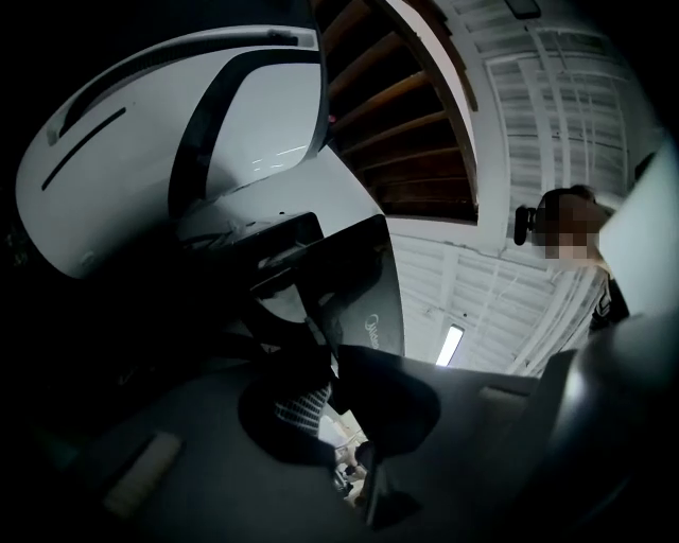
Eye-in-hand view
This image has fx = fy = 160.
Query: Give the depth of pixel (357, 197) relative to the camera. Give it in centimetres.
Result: 191.9
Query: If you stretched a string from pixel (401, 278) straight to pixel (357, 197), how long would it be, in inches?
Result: 64.5
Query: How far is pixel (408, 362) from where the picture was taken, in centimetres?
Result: 7.0
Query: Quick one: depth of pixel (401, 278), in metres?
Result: 2.748
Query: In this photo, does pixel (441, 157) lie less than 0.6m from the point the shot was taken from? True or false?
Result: false
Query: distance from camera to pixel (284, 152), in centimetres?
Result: 35.2
